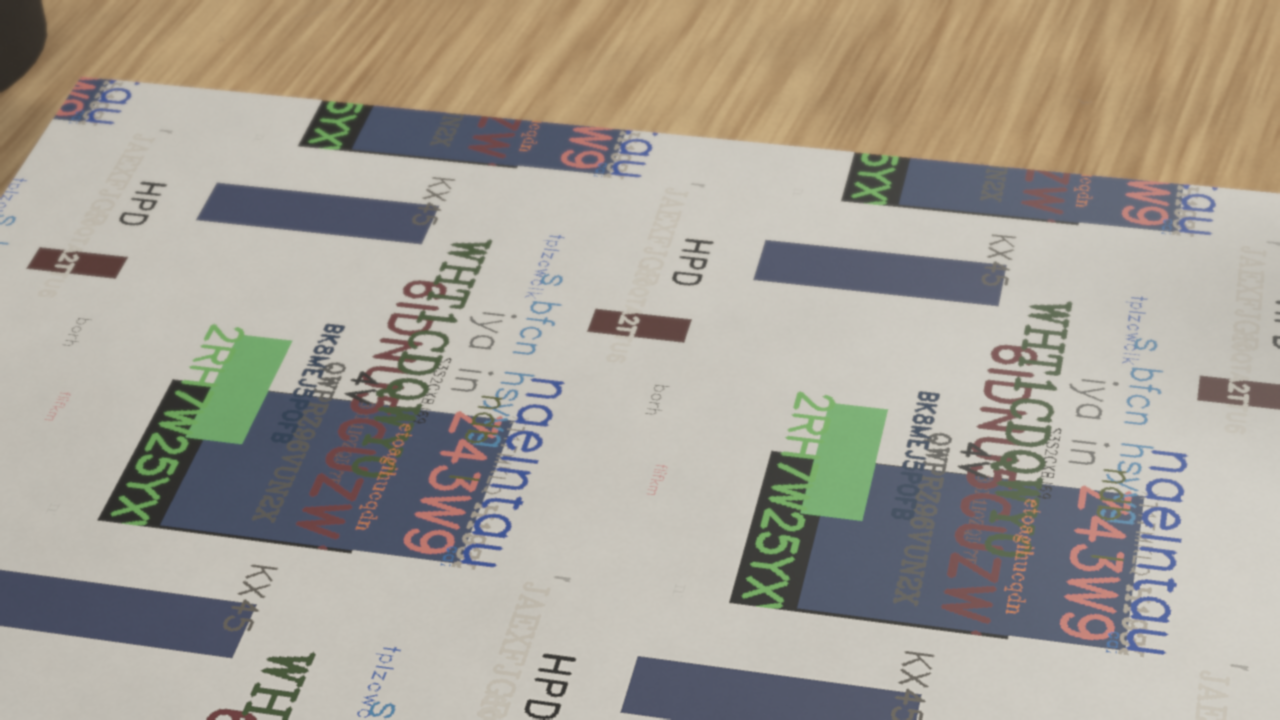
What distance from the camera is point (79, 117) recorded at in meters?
0.484

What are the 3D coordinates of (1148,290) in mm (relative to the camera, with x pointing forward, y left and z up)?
(435, -80, 11)

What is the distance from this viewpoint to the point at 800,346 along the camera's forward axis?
1.406 feet

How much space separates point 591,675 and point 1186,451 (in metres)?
0.097

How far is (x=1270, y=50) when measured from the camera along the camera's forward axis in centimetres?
50.2

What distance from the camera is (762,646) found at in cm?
38.0

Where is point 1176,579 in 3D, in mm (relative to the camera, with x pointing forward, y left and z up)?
(387, -75, -31)

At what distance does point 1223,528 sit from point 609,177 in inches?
4.94

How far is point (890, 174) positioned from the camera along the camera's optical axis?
18.17 inches

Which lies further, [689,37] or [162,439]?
[689,37]

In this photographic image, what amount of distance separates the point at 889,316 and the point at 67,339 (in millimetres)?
130

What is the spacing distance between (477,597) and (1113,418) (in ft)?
0.327

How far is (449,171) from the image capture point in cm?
46.7

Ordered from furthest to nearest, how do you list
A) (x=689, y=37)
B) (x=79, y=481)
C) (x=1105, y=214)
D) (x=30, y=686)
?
(x=689, y=37) > (x=1105, y=214) > (x=79, y=481) > (x=30, y=686)

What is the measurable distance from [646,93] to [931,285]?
0.276 feet

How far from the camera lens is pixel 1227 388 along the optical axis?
0.417 meters

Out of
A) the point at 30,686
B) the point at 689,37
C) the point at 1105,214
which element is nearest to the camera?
the point at 30,686

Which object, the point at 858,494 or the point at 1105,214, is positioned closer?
the point at 858,494

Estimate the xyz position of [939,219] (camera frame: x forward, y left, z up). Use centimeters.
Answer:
(45.2, -4.9, 2.3)

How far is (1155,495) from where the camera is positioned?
40.0 centimetres

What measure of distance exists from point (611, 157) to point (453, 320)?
4.9 cm

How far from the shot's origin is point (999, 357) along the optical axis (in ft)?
1.393
